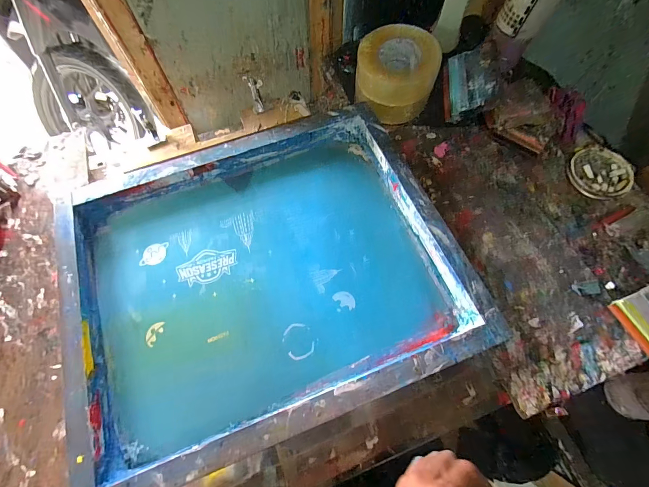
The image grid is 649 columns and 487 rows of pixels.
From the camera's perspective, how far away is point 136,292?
489 mm

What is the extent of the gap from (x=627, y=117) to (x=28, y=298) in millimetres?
1299

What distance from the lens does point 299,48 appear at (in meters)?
0.658

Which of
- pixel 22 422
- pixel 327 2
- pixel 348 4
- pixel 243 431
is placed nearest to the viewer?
pixel 243 431

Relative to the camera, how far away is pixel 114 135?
125.4 centimetres

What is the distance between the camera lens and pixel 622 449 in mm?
635

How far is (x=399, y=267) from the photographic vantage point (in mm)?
499

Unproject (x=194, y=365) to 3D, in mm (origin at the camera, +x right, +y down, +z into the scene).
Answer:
(-182, 171, 450)

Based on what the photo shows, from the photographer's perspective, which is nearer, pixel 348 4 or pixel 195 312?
pixel 195 312

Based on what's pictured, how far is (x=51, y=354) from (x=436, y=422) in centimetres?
54.0

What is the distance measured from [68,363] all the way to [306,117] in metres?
0.513

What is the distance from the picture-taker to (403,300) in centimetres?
47.8

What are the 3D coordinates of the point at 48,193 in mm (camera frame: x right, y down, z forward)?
(-486, -87, 563)

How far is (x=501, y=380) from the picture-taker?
0.430 metres

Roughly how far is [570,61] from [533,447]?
3.371 ft

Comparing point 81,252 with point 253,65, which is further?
point 253,65

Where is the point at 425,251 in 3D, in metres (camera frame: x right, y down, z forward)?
(0.159, 0.013, 0.506)

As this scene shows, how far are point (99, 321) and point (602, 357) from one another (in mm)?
707

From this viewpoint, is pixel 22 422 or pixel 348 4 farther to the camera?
pixel 348 4

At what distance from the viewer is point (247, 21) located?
1.905ft

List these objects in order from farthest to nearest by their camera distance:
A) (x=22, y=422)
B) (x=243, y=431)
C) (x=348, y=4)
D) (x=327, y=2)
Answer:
(x=348, y=4) → (x=327, y=2) → (x=22, y=422) → (x=243, y=431)

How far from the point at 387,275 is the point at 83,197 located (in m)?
0.504

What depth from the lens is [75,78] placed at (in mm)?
1153
